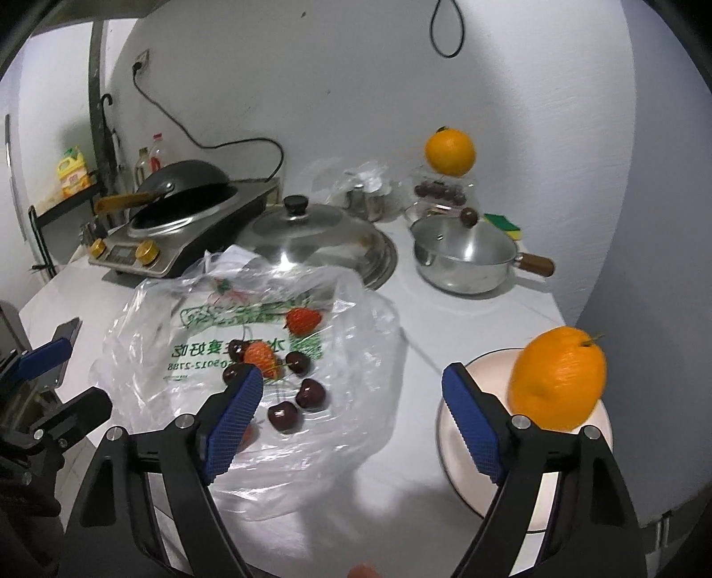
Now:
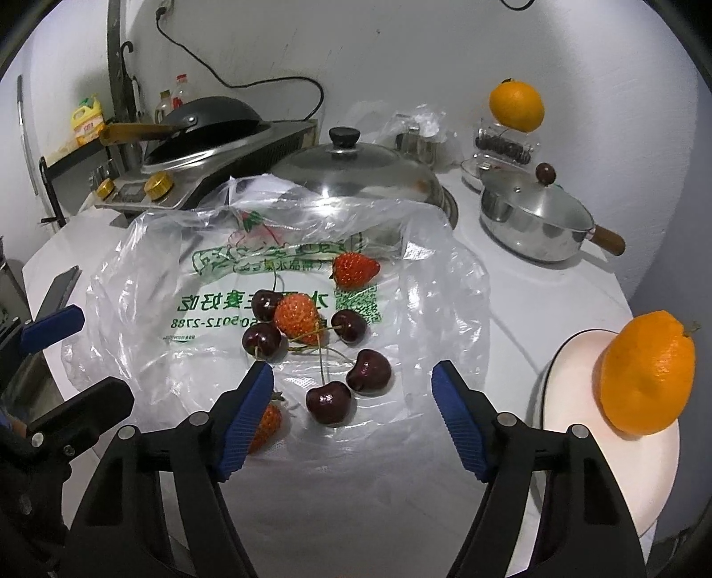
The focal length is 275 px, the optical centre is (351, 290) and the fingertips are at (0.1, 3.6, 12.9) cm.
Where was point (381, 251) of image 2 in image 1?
[322, 304]
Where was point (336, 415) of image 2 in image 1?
[287, 425]
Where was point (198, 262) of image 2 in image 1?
[185, 319]
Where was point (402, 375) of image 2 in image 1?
[334, 396]
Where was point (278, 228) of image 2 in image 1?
[243, 292]
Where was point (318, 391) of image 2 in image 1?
[274, 408]
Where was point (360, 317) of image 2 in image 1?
[305, 356]
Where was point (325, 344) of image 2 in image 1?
[281, 377]
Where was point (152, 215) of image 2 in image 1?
[149, 284]
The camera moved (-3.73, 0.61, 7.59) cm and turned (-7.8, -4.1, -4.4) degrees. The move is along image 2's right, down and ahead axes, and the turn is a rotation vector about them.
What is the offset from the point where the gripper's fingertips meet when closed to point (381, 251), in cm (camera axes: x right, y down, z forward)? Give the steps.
Match in image 1: (322, 304)
Lens distortion: small
Without the rotation = (322, 304) rotated by (7.8, 4.1, 4.4) degrees = (342, 265)
Shift in x = 342 - 381 = -39 px
Pixels from centre = 342 - 351 = -9 px
Depth = (focal length · move right - pixels from centre · move ahead) / shift = (275 · (-3.73) - (-9) · 7.59) / (-39) = (-1025.75 - (-68.31)) / (-39) = -957.44 / (-39) = 24.5 cm
Right of the camera = (x - centre x) · depth / focal length = (381 - 351) · 24.5 / 275 = 2.7 cm
Down from the camera = (y - centre y) · depth / focal length = (251 - 290) · 24.5 / 275 = -3.5 cm
Offset = (right, down, depth) - fingertips = (2.7, -3.5, 24.5) - (0.1, 3.6, 12.9) = (2.6, -7.1, 11.6) cm
Between the fingers? no
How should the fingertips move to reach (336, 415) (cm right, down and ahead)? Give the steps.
Match in image 1: (287, 425)
Lens distortion: too large to triangulate
Depth ≈ 15.0 cm
Right of the camera ≈ -0.9 cm
Down from the camera ≈ 7.4 cm
Offset = (right, down, depth) - fingertips = (-0.9, 7.4, 15.0) - (0.1, 3.6, 12.9) = (-1.0, 3.8, 2.1) cm
Between the fingers? no
